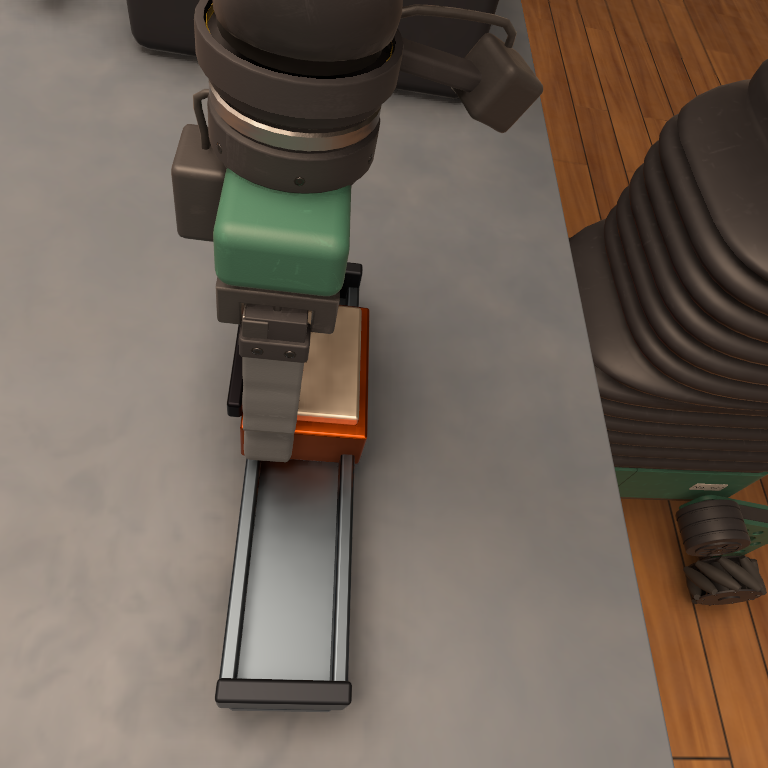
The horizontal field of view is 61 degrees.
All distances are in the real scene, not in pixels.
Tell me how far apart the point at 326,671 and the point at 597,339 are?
521 millimetres

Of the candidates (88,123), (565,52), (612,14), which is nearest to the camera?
(88,123)

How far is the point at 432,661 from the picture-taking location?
1.115ft

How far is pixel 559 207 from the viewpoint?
21.48 inches

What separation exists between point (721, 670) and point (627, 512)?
29.7cm

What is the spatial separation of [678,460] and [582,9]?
1936 millimetres

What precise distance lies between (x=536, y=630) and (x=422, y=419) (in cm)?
14.1

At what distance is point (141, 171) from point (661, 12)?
244.0cm

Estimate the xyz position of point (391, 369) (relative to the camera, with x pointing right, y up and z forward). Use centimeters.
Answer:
(0.5, 1.0, 43.1)

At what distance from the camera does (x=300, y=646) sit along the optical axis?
1.054ft

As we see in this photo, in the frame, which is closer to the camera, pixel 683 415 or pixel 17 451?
pixel 17 451

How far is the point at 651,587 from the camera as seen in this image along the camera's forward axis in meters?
1.16

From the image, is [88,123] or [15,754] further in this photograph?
[88,123]

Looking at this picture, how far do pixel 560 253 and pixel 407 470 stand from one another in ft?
0.78

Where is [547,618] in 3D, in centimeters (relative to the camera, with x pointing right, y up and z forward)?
(9.2, -13.2, 36.2)

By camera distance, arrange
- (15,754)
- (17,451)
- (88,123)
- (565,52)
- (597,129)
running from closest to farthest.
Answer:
(15,754) → (17,451) → (88,123) → (597,129) → (565,52)

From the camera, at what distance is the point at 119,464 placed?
1.198 ft

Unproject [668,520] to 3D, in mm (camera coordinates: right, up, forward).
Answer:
(544, -261, 1233)

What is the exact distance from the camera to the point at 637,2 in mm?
2294

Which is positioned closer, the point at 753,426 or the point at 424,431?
the point at 424,431

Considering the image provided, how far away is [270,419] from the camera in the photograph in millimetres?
302

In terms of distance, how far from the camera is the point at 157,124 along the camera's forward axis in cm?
51.2

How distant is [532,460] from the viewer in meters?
0.41
